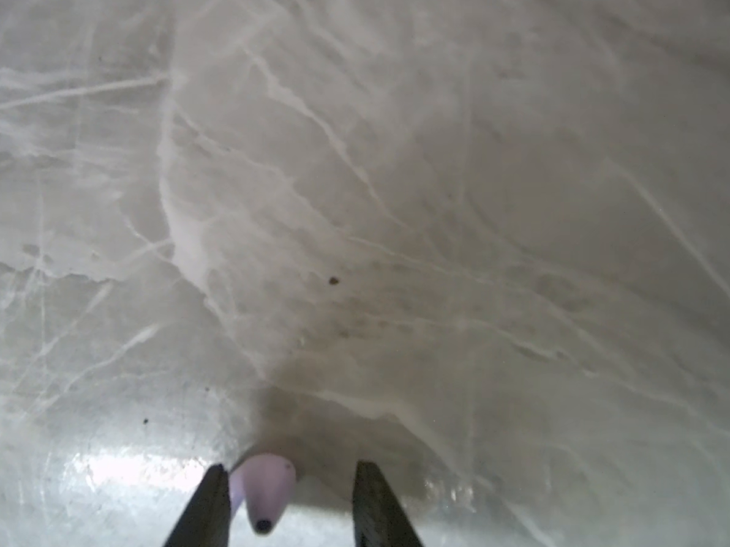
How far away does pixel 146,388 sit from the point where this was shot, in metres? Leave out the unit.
0.104

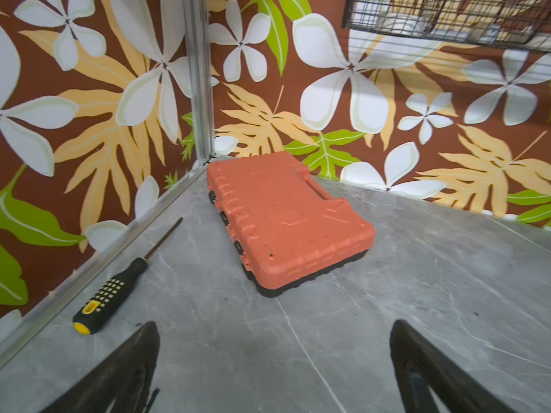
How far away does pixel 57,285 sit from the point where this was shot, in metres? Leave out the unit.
0.324

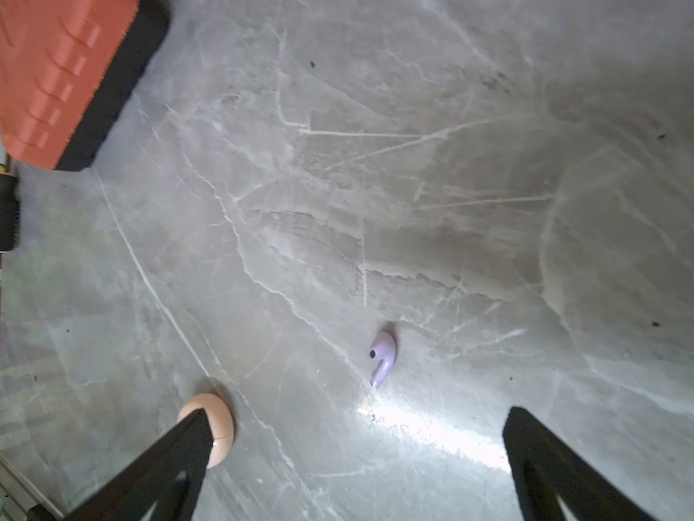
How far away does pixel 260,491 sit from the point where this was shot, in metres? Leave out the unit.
0.221

